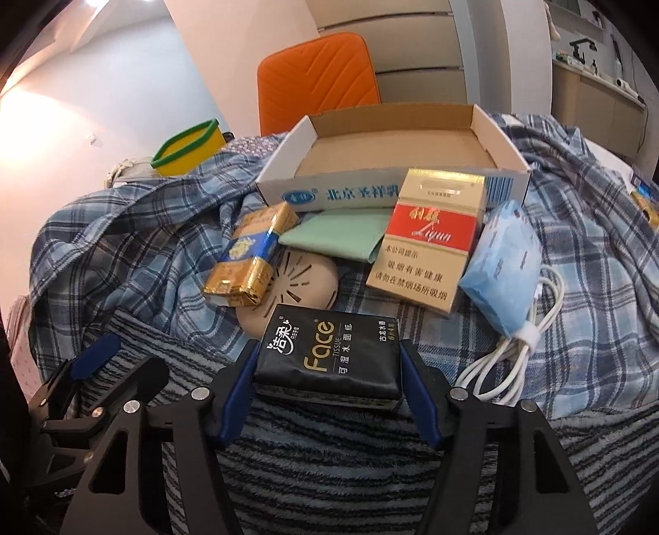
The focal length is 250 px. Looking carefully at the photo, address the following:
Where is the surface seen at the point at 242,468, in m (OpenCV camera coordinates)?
(-0.039, 0.086, 0.085)

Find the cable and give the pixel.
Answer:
[519, 350]

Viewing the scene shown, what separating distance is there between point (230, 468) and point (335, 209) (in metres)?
0.21

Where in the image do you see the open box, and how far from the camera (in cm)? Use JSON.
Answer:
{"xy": [396, 157], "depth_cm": 25.5}

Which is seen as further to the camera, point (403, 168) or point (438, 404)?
point (403, 168)

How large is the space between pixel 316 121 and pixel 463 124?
20.7cm

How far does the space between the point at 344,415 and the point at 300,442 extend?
24mm

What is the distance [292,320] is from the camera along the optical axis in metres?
0.12

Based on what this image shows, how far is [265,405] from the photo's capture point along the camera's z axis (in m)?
0.11

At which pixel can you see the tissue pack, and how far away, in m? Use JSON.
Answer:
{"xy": [330, 358], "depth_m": 0.102}

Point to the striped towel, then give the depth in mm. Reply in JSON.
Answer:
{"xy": [371, 473], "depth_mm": 87}

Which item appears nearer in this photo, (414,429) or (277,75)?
(414,429)

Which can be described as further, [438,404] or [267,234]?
[267,234]

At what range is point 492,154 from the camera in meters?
0.21

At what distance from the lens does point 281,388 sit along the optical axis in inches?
3.79

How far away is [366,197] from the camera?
0.660ft

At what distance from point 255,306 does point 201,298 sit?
0.265ft

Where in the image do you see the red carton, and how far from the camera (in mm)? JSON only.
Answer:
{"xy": [424, 255], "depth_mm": 135}

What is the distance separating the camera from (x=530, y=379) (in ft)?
0.33

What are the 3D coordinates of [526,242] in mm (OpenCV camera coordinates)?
(117, -21, 116)

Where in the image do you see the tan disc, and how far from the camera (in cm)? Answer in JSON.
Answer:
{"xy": [297, 288], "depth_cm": 16.7}

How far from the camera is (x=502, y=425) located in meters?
0.06

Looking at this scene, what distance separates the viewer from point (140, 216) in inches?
8.04
